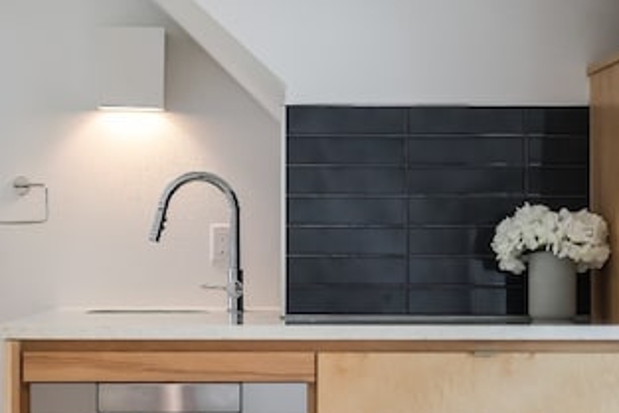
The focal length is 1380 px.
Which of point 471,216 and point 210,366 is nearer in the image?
point 210,366

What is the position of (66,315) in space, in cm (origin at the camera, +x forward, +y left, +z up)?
(395, 70, -31)

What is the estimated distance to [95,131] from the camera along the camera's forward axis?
4164 mm

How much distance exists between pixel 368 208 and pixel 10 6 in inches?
53.7

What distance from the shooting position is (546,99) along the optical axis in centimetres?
357

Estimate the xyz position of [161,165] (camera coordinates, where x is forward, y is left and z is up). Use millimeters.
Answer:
(4169, 449, 125)

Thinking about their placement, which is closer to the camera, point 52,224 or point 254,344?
point 254,344

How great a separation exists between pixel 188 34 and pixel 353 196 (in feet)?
2.92

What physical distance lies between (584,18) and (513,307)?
76 centimetres

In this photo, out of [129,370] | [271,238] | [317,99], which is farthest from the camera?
[271,238]

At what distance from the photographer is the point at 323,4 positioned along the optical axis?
3.51 m

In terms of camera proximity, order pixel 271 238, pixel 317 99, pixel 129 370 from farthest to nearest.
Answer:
pixel 271 238 → pixel 317 99 → pixel 129 370

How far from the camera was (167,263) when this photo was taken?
416 cm

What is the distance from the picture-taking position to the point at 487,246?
3.56 meters

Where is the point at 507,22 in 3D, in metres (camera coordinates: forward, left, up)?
(3.56, -0.50, 0.46)

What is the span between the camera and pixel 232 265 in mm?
3553

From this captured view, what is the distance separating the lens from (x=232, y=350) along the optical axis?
2978 mm

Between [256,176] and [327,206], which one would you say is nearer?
[327,206]

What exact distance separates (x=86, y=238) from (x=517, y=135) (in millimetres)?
1367

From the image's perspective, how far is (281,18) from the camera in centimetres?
350

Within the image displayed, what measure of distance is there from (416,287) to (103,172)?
1.13m

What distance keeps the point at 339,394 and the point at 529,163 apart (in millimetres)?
930

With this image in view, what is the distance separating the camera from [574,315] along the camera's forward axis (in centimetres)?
342
